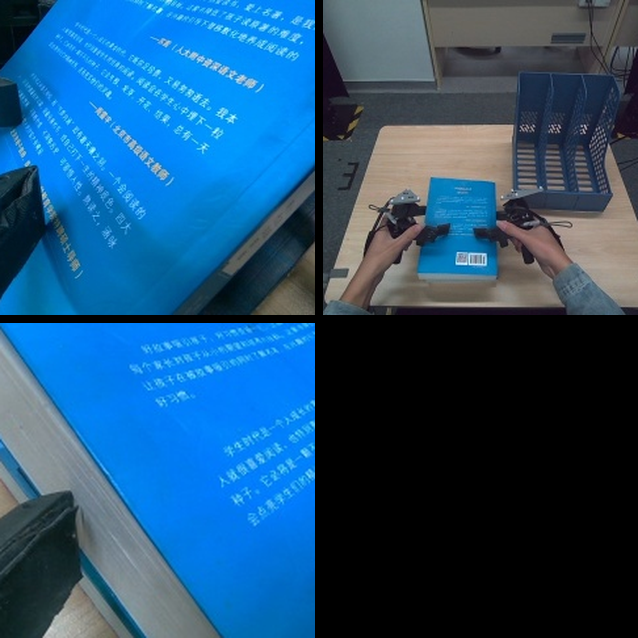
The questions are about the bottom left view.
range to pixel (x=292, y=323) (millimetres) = 133
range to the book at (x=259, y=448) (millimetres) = 95
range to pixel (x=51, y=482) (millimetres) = 99
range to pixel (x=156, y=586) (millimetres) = 74
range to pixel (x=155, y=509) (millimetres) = 70
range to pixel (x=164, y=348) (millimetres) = 93
